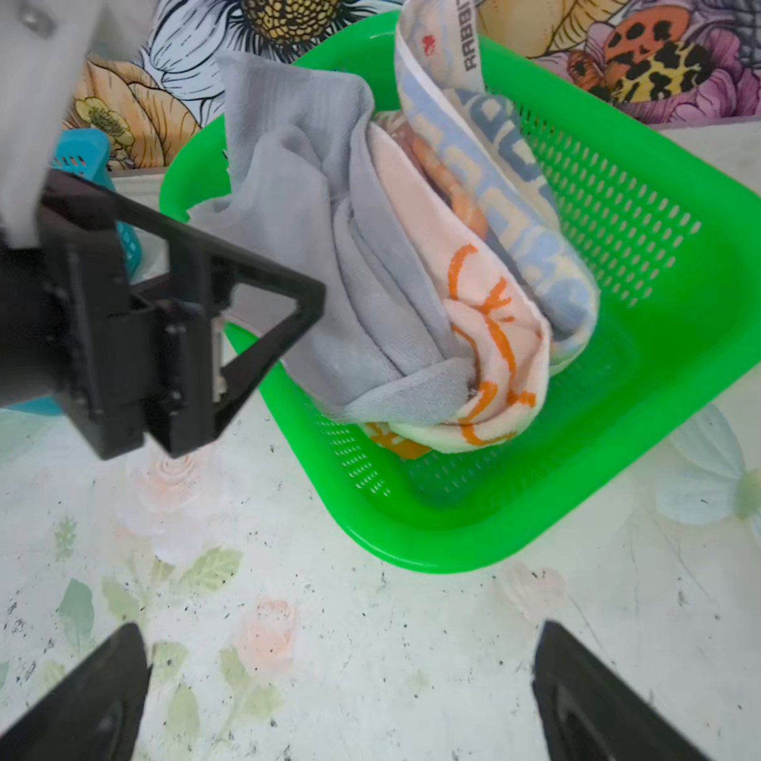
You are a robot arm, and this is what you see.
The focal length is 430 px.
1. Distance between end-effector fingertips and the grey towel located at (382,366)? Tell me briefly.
17.0 cm.
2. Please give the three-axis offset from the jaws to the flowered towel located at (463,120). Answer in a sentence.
The move is 8.5 cm right, 11.7 cm up and 26.3 cm forward.
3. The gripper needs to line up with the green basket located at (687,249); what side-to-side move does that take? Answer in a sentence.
That's 20.3 cm right.
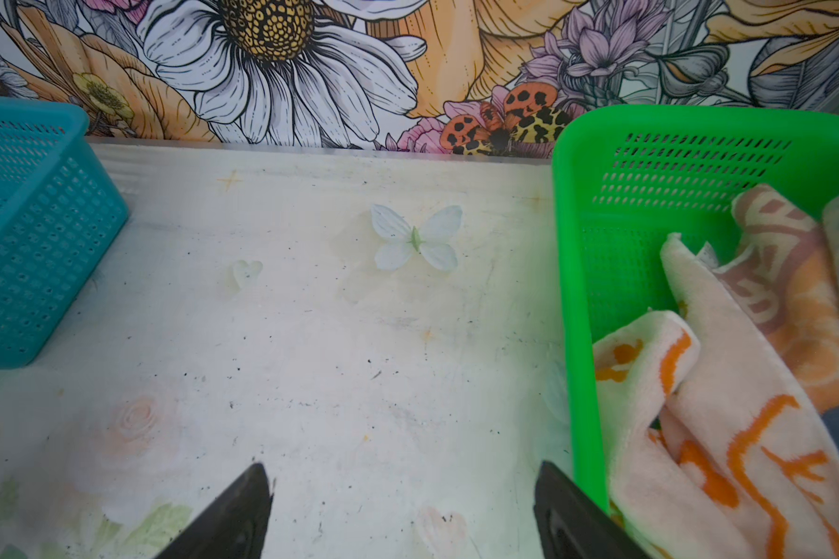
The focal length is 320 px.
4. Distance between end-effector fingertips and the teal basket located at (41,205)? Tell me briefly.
39.7 cm.
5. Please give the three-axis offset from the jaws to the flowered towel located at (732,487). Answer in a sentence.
The move is 20.1 cm right, 9.2 cm down and 5.8 cm forward.
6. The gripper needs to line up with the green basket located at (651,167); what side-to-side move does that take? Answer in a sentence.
That's 23.6 cm right.
